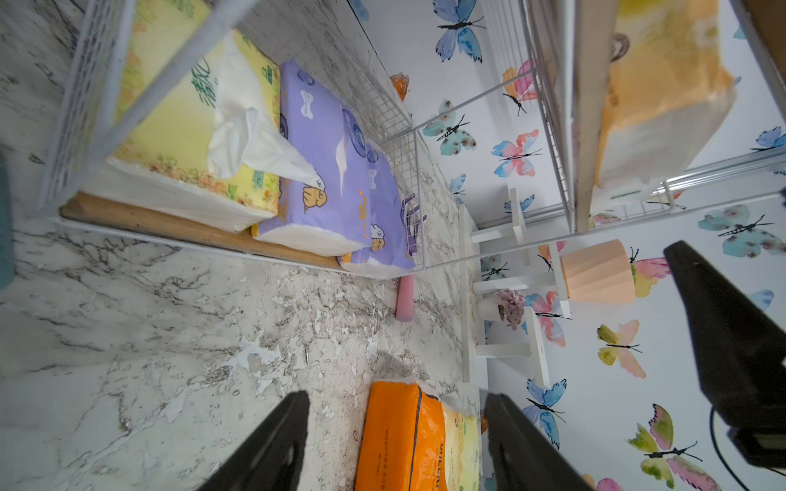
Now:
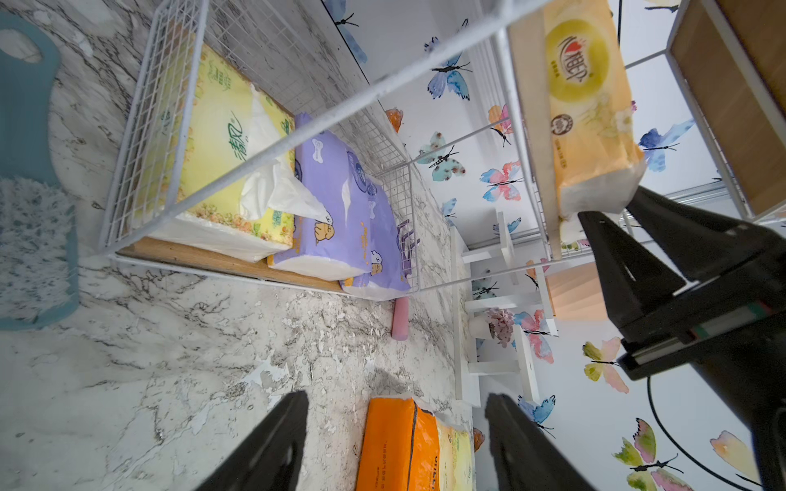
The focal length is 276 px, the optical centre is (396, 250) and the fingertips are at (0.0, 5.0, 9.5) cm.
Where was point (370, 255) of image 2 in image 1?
[370, 229]
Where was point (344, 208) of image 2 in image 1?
[339, 173]
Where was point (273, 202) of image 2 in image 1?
[250, 158]
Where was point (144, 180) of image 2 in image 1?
[84, 124]
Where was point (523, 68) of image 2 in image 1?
out of view
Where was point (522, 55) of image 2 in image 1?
out of view
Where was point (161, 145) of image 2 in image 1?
[102, 78]
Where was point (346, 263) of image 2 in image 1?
[342, 235]
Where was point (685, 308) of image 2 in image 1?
out of view
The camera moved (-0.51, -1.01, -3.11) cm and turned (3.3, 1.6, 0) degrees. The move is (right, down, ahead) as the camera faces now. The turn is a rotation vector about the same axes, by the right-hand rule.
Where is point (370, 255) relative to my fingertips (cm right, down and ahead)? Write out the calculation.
Same point in image 1: (370, 229)
Lens distortion: small, but non-square pixels can throw off triangulation
Depth by eye ≈ 31.0 cm
Right of the camera = (x - centre x) · depth / focal length = (370 - 396) · 31.0 / 276 = -2.9 cm
Down from the camera = (y - centre y) · depth / focal length = (255 - 250) · 31.0 / 276 = 0.6 cm
From the fingertips = (right, down, depth) - fingertips = (-2.9, 0.6, 31.0) - (0.0, 5.0, 9.5) = (-2.9, -4.4, 21.5) cm
Would closing now pinch that exact spot? no
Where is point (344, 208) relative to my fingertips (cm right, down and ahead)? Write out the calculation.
Same point in image 1: (339, 173)
Lens distortion: small, but non-square pixels can throw off triangulation
Depth by eye ≈ 27.3 cm
Right of the camera ≈ -5.1 cm
Down from the camera ≈ -3.9 cm
From the fingertips = (right, down, depth) - fingertips = (-5.1, -3.9, 27.3) - (0.0, 5.0, 9.5) = (-5.1, -8.9, 17.8) cm
Would closing now pinch that exact spot? no
